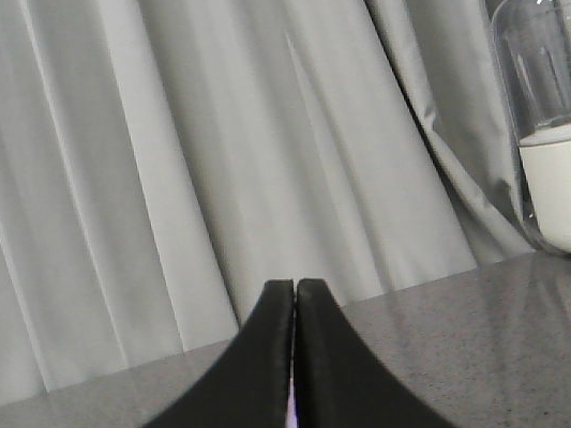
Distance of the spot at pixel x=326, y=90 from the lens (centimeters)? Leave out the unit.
81.1

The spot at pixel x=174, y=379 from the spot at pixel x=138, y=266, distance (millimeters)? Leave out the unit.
199

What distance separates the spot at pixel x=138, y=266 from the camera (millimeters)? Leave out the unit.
844

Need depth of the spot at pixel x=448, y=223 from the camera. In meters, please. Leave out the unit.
0.809

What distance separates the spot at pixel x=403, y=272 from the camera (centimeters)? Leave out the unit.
83.1

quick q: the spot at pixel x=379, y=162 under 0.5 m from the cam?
No

